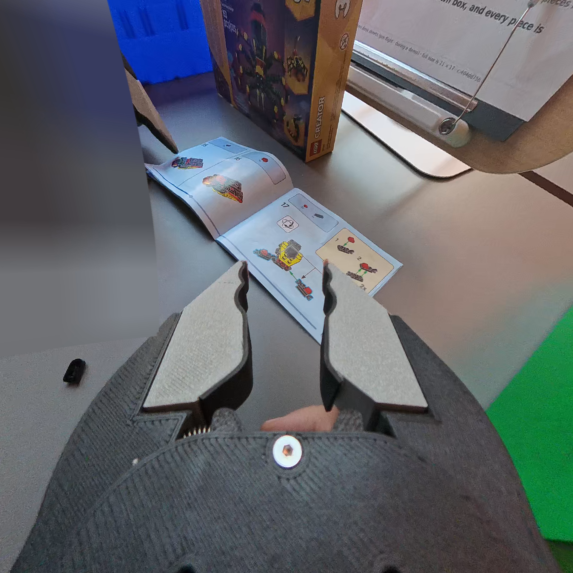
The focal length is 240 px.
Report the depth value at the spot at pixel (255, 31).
228 mm.
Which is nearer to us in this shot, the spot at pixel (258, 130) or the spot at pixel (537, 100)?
Going with the spot at pixel (537, 100).
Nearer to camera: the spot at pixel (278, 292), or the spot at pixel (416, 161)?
The spot at pixel (278, 292) is in front.
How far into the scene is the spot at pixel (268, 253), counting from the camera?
208 mm or so.
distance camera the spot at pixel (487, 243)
Roughly 226 mm.
